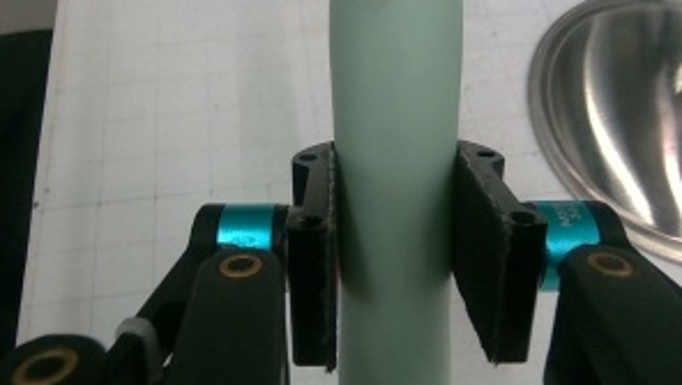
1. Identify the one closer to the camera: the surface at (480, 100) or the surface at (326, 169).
the surface at (326, 169)
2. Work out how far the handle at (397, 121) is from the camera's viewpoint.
8.2 centimeters
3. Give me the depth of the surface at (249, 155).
21.7 centimeters
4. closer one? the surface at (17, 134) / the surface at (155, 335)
the surface at (155, 335)
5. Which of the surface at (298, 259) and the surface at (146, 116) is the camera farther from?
the surface at (146, 116)
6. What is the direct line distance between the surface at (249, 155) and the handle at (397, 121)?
14.3 centimeters
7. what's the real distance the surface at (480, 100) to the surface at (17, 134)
32.4 centimeters
